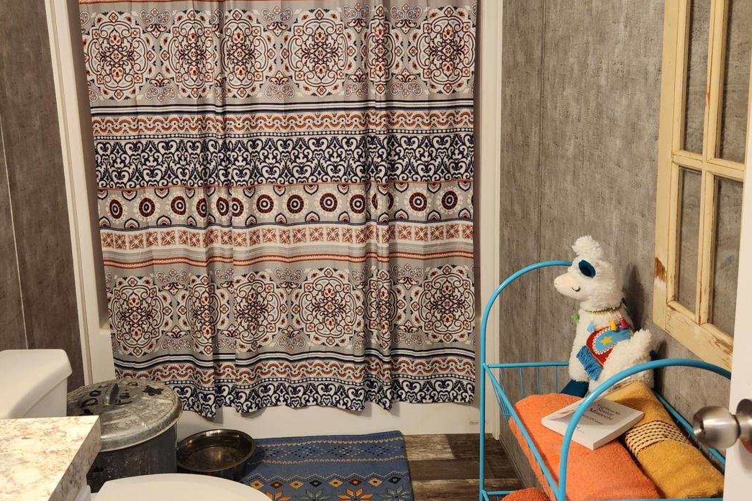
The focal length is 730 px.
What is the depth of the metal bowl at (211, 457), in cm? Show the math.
Opposite edges: (177, 445), (253, 456)
True size ~ 26.6 cm
Size in the image = sqrt((253 - 177)**2 + (456 - 445)**2) = 77 px
Distance from the camera = focal length * true size / size in the image = 730 * 26.6 / 77 = 252.2 cm
